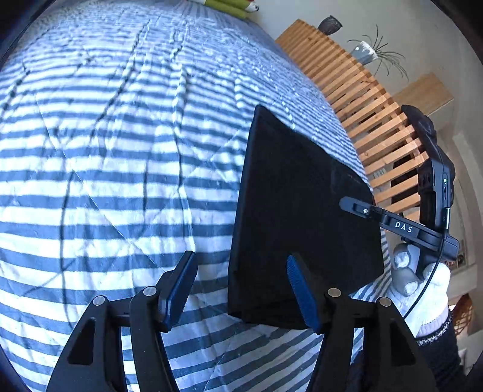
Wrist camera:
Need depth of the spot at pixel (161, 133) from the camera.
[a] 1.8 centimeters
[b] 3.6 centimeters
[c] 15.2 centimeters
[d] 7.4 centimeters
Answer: [c] 15.2 centimeters
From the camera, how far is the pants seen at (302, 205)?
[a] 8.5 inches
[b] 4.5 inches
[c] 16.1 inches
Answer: [a] 8.5 inches
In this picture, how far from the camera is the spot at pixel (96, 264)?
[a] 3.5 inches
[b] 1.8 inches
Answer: [a] 3.5 inches
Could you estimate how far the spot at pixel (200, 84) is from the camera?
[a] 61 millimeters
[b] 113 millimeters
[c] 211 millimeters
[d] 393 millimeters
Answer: [c] 211 millimeters
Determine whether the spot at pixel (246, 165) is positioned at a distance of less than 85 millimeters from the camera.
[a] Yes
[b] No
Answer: [b] No
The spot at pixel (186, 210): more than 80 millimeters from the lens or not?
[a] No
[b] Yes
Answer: [b] Yes
